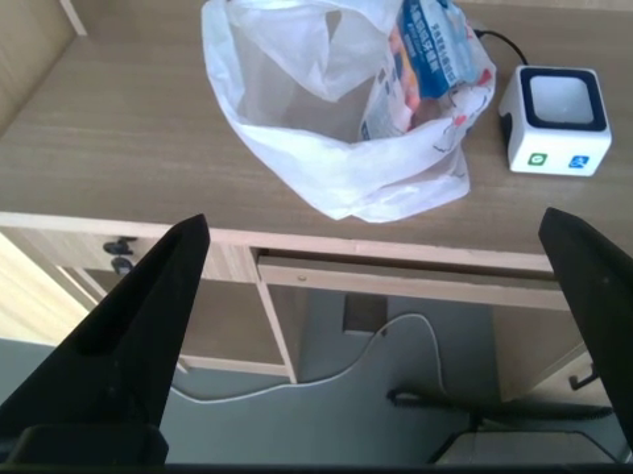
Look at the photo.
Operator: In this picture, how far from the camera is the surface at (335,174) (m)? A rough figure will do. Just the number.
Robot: 0.37
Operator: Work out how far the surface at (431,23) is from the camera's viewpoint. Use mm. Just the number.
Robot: 398
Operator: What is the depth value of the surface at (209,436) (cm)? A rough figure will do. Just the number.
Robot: 101
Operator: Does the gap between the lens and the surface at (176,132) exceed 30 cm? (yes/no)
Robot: Yes
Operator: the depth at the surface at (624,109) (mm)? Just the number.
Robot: 546
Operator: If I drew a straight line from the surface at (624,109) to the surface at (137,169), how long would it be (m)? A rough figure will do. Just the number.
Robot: 0.61
